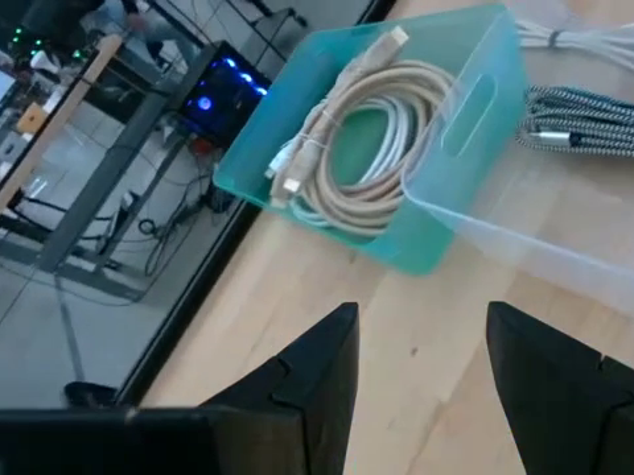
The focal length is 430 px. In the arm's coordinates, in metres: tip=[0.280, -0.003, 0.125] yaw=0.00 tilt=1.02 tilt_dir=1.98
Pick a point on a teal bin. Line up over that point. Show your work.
Teal bin: pixel (464, 40)
Spot straight below the gripper: (561, 404)
Error right in the picture ≈ -0.005 m
Error up in the picture ≈ 0.250 m
Picture right, in the arm's axes = (cos(yaw), sin(yaw)) = (cos(0.00), sin(0.00)) = (1.000, 0.000)
Picture up, in the arm's axes = (-sin(yaw), cos(yaw)) = (0.000, 1.000)
Move = error right * picture right + error up * picture up = -0.005 * (1.000, 0.000) + 0.250 * (0.000, 1.000) = (-0.005, 0.250) m
New position = tip + move = (0.280, -0.003) + (-0.005, 0.250) = (0.275, 0.247) m
Length of the move = sqrt((-0.005)^2 + 0.250^2) = 0.250 m
Lined up to begin with (within 0.02 m)? 0.250 >= 0.02, so no
